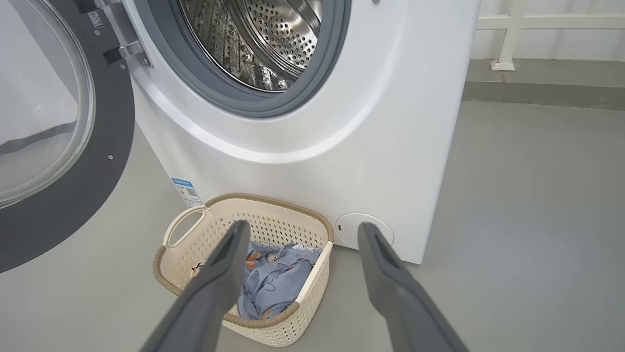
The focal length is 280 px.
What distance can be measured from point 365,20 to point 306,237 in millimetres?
362

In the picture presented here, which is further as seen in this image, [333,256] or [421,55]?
[333,256]

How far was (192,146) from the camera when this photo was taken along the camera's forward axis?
0.530 m

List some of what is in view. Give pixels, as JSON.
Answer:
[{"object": "steel drum", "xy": [251, 34]}]

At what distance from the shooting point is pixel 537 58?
1022 millimetres

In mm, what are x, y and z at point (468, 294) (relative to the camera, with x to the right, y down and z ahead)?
(258, 196, 468)

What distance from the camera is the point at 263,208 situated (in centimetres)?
54.5

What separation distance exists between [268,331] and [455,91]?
355 millimetres

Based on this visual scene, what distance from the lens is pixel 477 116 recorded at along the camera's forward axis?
91.8 cm

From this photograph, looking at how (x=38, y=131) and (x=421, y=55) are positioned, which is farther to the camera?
(x=38, y=131)

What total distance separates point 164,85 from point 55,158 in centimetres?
20.1

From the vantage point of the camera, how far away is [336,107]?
0.380 meters

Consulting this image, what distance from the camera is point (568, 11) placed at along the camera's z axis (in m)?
0.857

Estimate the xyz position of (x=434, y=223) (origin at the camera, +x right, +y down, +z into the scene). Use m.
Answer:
(0.252, 0.098, 0.590)

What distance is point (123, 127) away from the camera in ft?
1.449

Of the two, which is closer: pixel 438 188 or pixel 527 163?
pixel 438 188

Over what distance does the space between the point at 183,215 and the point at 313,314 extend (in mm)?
288

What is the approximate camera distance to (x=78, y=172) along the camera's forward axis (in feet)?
1.299
